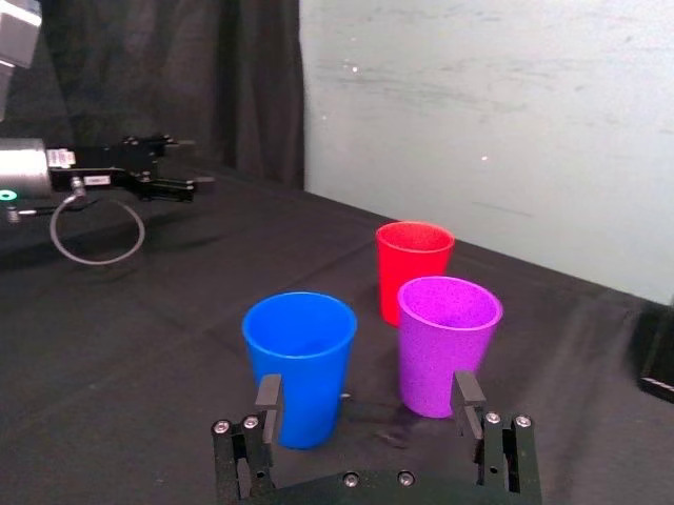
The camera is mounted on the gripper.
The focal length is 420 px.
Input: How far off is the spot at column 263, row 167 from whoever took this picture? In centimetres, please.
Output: 100.9 centimetres
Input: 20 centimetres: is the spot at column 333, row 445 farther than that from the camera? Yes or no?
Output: yes
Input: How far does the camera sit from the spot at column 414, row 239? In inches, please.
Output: 15.2 inches
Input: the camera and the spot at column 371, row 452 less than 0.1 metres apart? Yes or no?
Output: no
